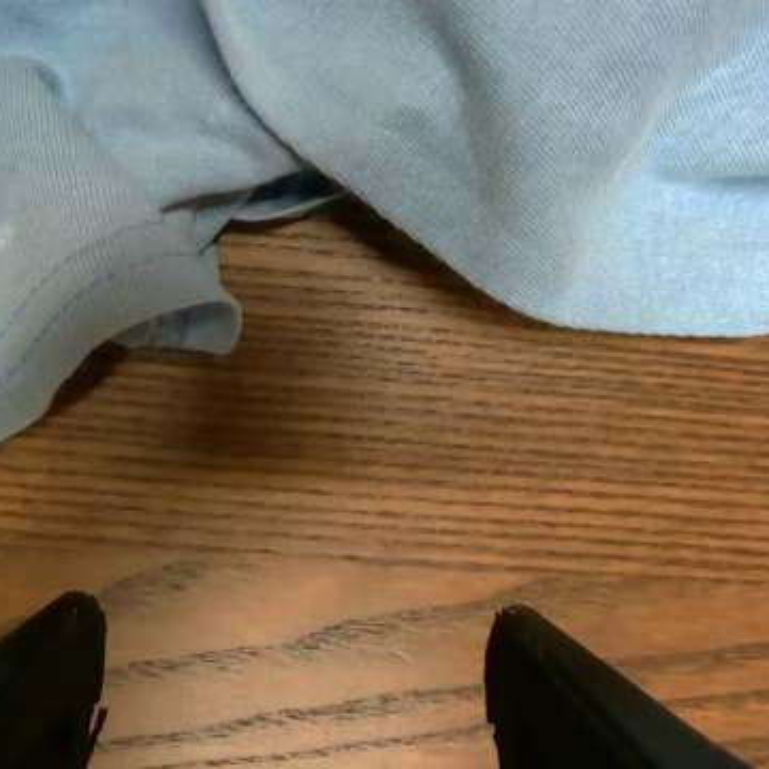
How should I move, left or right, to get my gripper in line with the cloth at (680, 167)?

right

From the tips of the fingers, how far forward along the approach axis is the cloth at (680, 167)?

62 millimetres.

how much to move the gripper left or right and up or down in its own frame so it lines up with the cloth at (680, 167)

71 millimetres to the right / 52 millimetres up.

